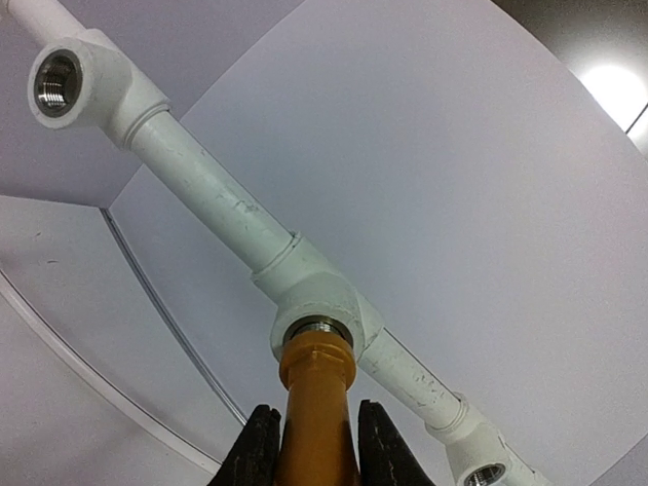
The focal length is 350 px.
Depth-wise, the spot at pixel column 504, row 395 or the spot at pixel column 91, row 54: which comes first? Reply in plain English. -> The spot at pixel column 91, row 54 is nearer the lens.
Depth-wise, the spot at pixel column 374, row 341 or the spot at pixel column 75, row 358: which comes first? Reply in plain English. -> The spot at pixel column 374, row 341 is nearer the lens.
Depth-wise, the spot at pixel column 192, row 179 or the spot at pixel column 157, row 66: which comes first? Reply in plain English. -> The spot at pixel column 192, row 179 is nearer the lens.
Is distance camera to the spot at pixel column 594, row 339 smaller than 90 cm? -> yes
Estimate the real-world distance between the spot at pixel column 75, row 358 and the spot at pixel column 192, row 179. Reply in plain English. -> Somewhere around 42.1 cm.
